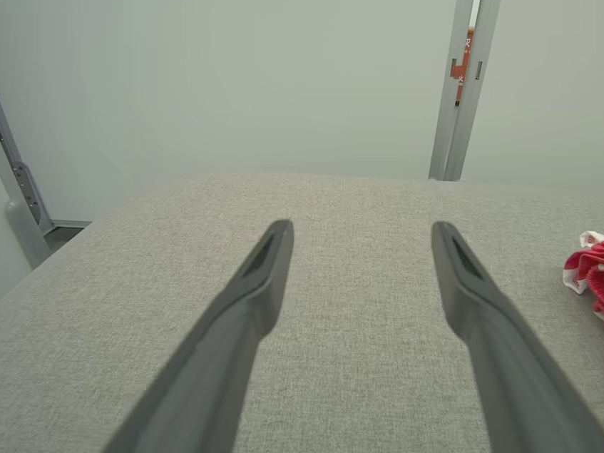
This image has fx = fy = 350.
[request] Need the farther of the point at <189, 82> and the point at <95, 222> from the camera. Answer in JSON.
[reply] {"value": "point at <189, 82>"}
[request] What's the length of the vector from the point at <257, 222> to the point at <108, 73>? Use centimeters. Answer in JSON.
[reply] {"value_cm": 60.5}
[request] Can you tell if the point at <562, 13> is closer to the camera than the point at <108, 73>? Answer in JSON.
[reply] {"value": true}
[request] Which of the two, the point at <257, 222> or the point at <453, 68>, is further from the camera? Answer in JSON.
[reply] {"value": "point at <453, 68>"}
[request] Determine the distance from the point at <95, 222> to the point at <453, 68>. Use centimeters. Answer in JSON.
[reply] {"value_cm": 65.7}
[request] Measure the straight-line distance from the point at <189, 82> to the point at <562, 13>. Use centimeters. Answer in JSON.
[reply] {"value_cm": 74.2}
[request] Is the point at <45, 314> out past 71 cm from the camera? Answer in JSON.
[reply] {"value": false}
